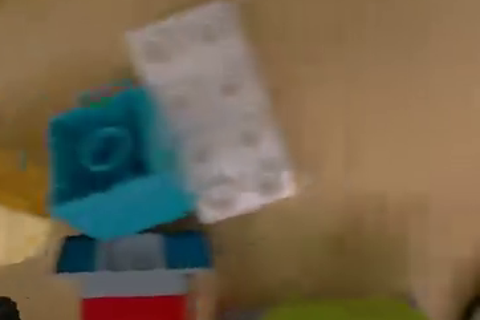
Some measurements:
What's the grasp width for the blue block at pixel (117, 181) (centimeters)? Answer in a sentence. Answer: The real-world width of the blue block at pixel (117, 181) is close to 3.6cm.
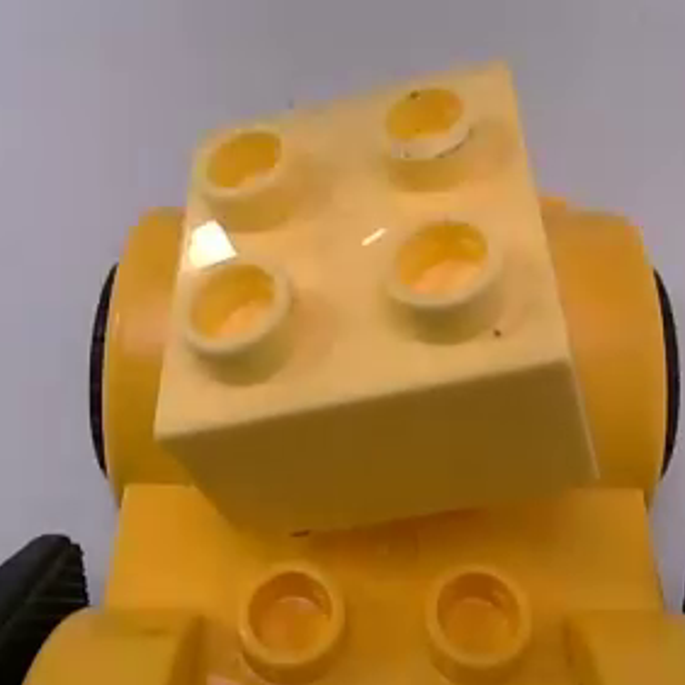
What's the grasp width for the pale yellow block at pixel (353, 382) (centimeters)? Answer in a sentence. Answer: The real-world width of the pale yellow block at pixel (353, 382) is close to 3.1cm.
